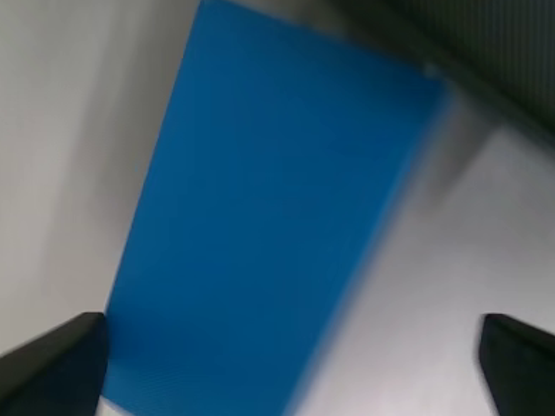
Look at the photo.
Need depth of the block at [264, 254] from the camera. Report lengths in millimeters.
100 mm

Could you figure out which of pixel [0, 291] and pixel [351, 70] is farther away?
pixel [0, 291]

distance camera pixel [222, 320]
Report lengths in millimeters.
104 mm

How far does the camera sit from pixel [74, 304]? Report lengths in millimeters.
167 mm

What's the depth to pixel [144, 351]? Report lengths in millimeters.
107 mm

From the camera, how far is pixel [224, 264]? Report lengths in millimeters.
102 mm

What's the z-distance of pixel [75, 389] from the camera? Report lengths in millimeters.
85 mm

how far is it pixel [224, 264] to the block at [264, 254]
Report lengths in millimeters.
8 mm

